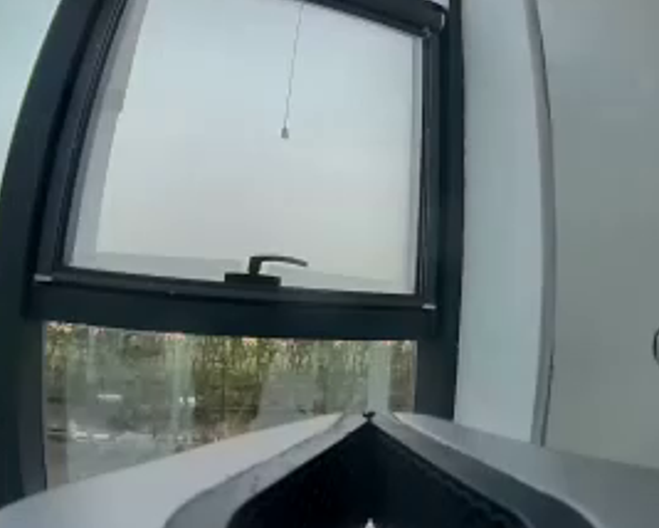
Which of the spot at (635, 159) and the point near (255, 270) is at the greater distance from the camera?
The point near (255, 270)

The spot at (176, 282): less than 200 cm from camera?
Yes

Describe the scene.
The camera looks at a tall window with a dark frame, set beside a pale wall. The upper pane shows a grey, hazy sky, and greenery is visible through the lower pane. A dark and light angular part, likely the gripper, fills the bottom of the view.

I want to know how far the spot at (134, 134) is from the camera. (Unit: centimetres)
75.2 cm

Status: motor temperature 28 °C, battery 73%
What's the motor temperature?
28 °C

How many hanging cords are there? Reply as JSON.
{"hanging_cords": 1}

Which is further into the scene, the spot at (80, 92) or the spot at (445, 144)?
The spot at (445, 144)

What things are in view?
A dark-framed window with a lever on it, a hanging cord, plants outside, a pale wall and part of the gripper at the bottom.

